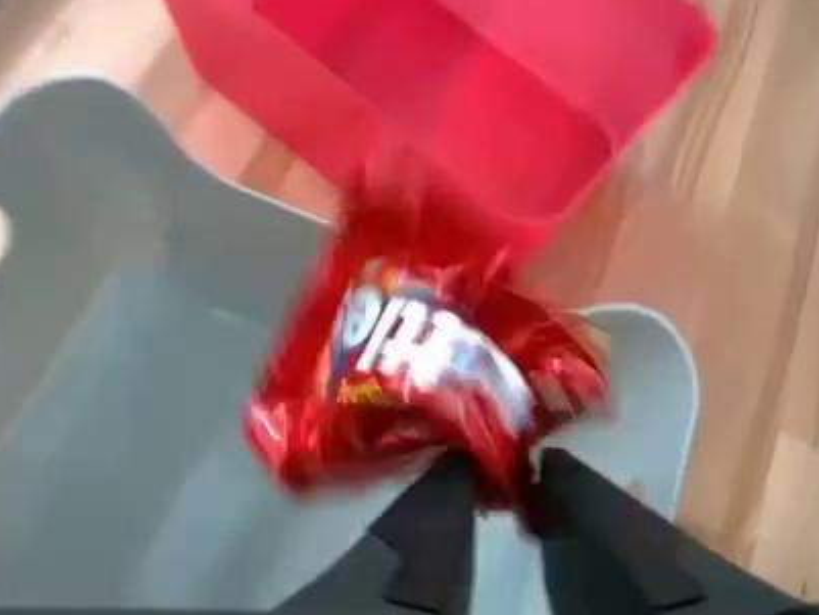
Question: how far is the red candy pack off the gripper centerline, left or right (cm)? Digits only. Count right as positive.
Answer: -1.4

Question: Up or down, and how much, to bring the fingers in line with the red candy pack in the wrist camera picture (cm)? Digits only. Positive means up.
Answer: 2.3

